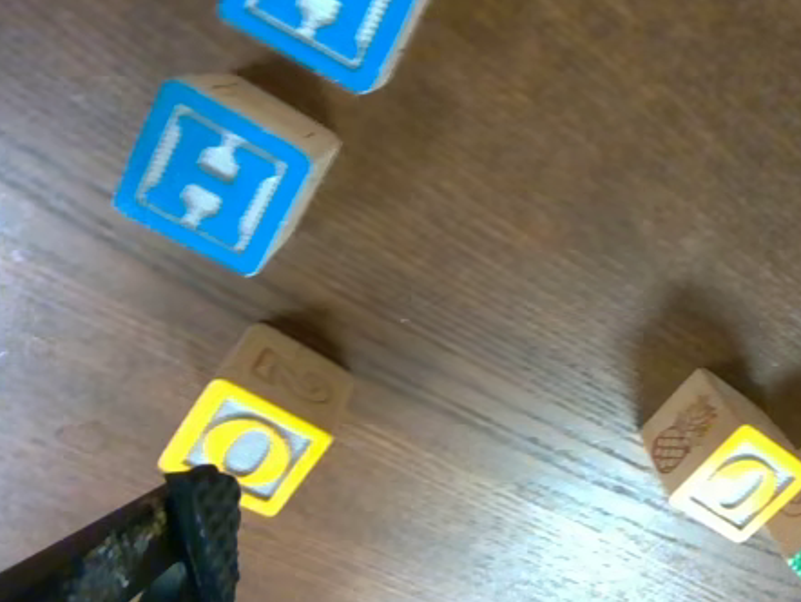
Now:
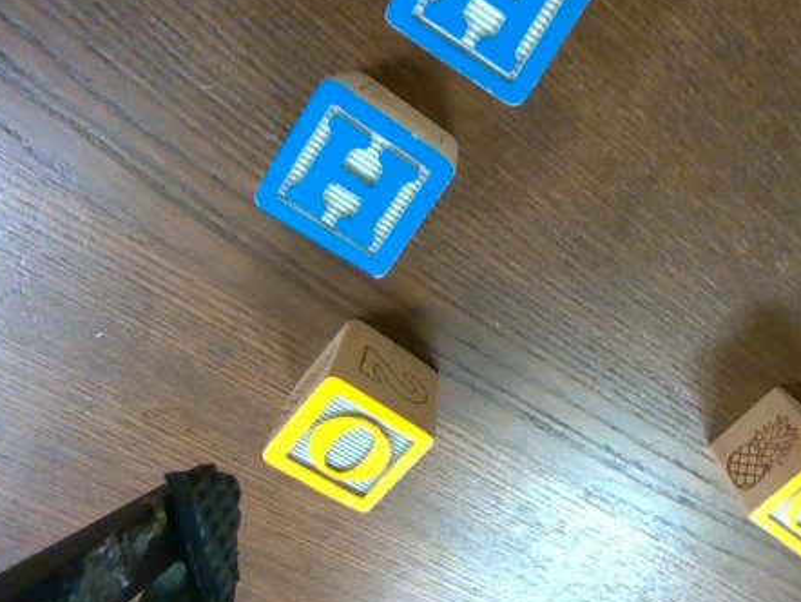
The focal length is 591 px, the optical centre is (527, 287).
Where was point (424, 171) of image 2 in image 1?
[282, 165]
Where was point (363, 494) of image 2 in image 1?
[267, 497]
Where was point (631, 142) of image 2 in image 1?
[517, 127]
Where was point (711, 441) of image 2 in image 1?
[639, 427]
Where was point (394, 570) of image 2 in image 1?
[333, 577]
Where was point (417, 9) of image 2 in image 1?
[250, 2]
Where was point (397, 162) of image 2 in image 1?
[253, 158]
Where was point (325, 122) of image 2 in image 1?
[173, 122]
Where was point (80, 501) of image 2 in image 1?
[1, 525]
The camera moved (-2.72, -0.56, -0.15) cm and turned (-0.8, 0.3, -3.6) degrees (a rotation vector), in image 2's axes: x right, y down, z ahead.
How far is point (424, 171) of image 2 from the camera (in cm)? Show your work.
Match in image 1: (282, 165)
Lens distortion: small
Corrected for the turn = (282, 165) rotated by (0.8, -0.3, 3.6) degrees = (286, 141)
Parallax in x = 286 − 424 = -138 px
Pixels from centre = 286 − 527 = -241 px
Depth = (focal length × move right − pixels from centre × move ahead) / parallax = (591 × (-2.72) − (-241) × (-0.15)) / (-138) = (-1607.52 − 36.15) / (-138) = -1643.67 / (-138) = 11.9 cm
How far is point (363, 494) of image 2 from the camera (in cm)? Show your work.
Match in image 1: (267, 497)
Lens distortion: small
Corrected for the turn = (267, 497) rotated by (0.8, -0.3, 3.6) degrees = (252, 471)
Parallax in x = 252 − 363 = -111 px
Pixels from centre = 252 − 527 = -275 px
Depth = (focal length × move right − pixels from centre × move ahead) / parallax = (591 × (-2.72) − (-275) × (-0.15)) / (-111) = (-1607.52 − 41.25) / (-111) = -1648.77 / (-111) = 14.9 cm
